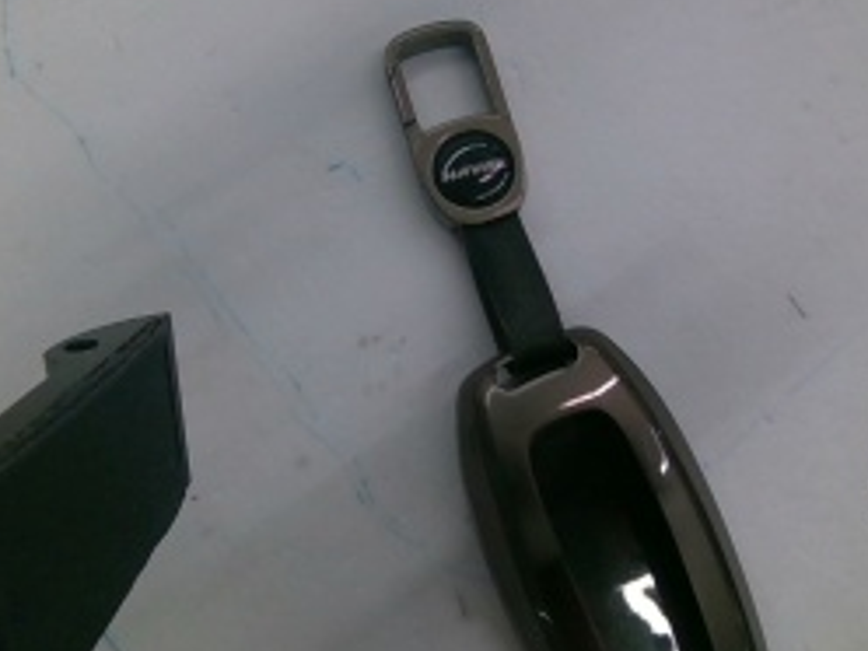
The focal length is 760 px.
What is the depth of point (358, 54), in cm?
15.6
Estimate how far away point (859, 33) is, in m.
0.164
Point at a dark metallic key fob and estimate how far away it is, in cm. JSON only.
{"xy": [607, 544], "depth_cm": 13.0}
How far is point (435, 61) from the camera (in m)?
0.157
